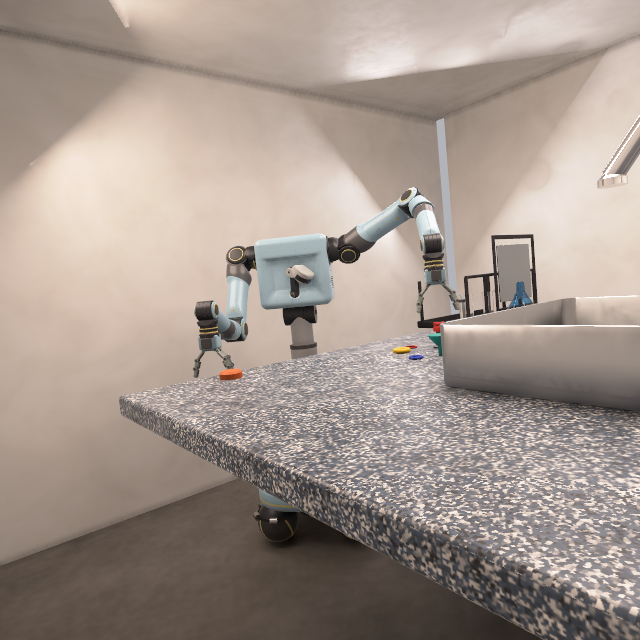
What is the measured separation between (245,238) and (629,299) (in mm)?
2114

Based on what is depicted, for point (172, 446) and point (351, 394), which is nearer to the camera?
point (351, 394)

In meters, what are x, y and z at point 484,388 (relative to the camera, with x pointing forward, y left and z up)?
(0.973, -0.334, -0.139)

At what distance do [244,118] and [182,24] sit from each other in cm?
70.8

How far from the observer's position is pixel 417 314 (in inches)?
153.18

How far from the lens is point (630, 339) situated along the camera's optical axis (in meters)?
0.76

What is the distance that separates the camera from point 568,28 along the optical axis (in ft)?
8.69

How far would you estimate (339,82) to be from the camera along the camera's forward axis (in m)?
3.07

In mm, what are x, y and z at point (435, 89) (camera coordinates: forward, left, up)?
(3343, -805, 1607)

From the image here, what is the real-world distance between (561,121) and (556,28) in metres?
0.70

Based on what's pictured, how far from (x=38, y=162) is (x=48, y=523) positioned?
169.4cm

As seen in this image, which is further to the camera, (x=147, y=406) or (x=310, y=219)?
(x=310, y=219)

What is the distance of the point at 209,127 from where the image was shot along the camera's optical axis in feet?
9.08

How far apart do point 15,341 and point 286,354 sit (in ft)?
4.89

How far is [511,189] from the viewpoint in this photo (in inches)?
138.83

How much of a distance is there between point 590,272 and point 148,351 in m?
2.81

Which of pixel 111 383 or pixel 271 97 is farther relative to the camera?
pixel 271 97

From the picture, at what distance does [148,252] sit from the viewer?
2.55 m

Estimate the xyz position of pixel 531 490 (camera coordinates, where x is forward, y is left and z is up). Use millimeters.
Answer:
(537, -237, -191)

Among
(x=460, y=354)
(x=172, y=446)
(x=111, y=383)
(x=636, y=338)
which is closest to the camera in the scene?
(x=636, y=338)

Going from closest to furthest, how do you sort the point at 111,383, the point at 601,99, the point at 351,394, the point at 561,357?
the point at 561,357, the point at 351,394, the point at 111,383, the point at 601,99

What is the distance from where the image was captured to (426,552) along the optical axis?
48.2 centimetres

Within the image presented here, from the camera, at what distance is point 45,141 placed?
225.3cm
